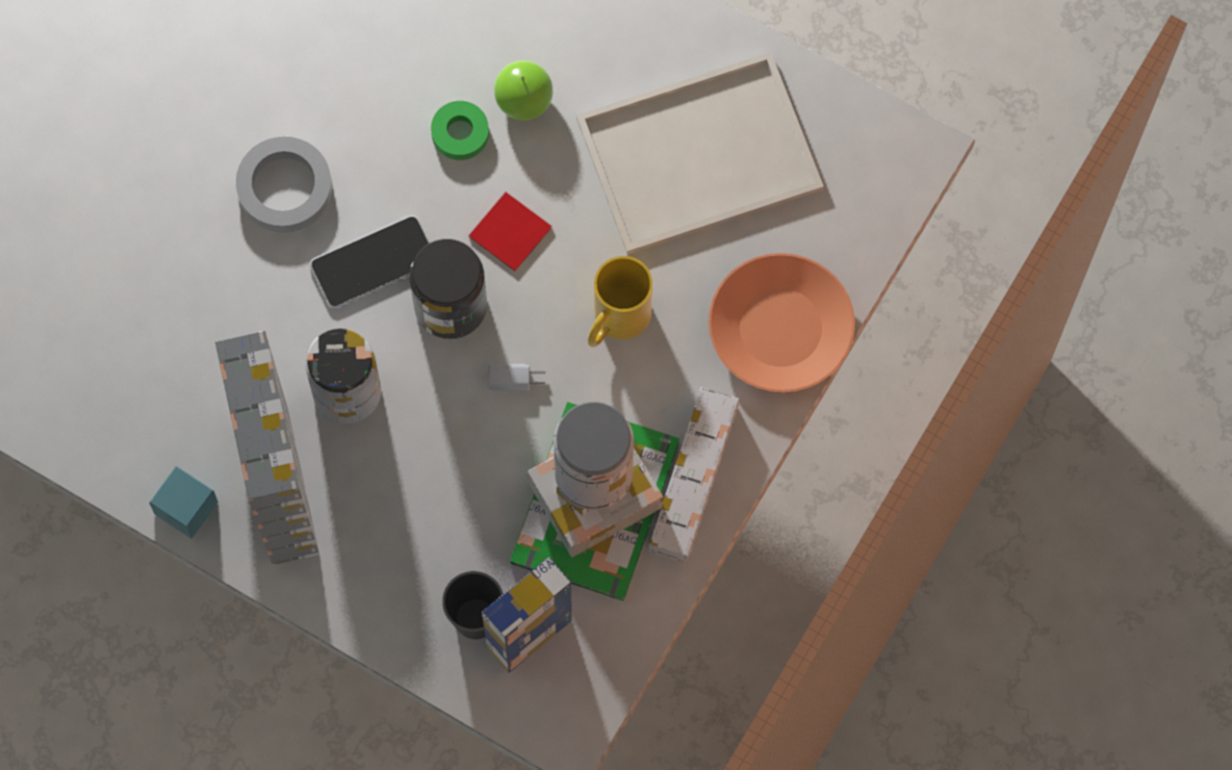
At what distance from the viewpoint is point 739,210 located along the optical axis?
13.807ft

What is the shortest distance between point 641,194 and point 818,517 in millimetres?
708

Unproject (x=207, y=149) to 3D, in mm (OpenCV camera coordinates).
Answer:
(-493, -284, 4243)

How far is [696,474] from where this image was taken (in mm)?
4087

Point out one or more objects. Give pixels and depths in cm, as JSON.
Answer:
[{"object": "box", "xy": [527, 615], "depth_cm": 388.4}]

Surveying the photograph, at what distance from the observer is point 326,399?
405.6 centimetres

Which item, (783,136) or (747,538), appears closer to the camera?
(783,136)

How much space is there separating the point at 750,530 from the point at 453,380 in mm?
724

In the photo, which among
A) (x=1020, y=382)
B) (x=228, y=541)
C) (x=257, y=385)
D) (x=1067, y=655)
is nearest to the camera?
(x=257, y=385)

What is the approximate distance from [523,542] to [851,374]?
86.7cm

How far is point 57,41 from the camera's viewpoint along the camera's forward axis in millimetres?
4283

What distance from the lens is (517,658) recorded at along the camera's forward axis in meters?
4.021

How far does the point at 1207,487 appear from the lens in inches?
187.61

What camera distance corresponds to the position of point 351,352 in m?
4.031

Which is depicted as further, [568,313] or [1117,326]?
[1117,326]

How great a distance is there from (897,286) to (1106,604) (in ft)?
1.725

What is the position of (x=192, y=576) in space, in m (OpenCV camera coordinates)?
(-0.569, 0.257, 4.723)

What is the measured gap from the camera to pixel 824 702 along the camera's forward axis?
4076 mm
